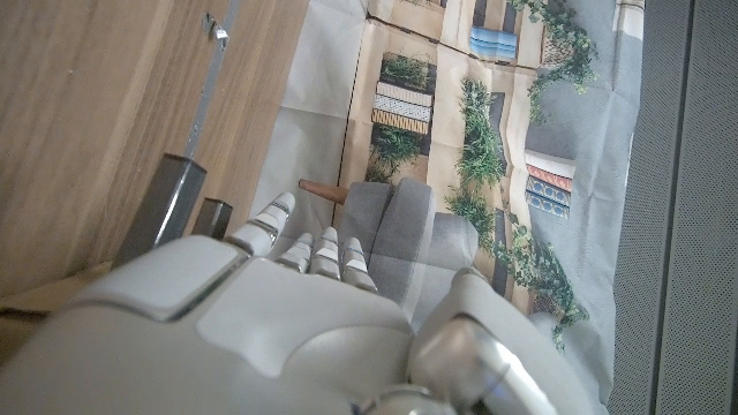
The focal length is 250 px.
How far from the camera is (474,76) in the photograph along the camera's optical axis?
1.998 feet

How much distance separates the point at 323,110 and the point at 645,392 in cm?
145.2

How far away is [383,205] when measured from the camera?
51.1cm

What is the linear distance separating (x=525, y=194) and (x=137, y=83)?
26.00 inches

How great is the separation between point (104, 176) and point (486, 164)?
1.907 feet

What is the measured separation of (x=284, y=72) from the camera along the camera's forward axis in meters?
0.476

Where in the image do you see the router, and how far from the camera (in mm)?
(174, 201), 100 mm

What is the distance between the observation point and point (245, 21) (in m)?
0.283

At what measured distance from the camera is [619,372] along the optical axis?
1.026 m

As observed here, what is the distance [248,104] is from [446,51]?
1.574 feet

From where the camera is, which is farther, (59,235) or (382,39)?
(382,39)

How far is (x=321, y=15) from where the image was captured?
537 millimetres

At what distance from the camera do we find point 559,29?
25.02 inches

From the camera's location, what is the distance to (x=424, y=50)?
0.582 m

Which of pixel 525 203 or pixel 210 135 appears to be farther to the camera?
pixel 525 203

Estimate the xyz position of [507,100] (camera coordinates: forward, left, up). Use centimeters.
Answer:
(61.4, -34.5, 25.0)

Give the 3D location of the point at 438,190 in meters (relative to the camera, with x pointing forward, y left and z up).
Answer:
(0.521, -0.152, 0.043)

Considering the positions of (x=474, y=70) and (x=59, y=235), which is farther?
(x=474, y=70)
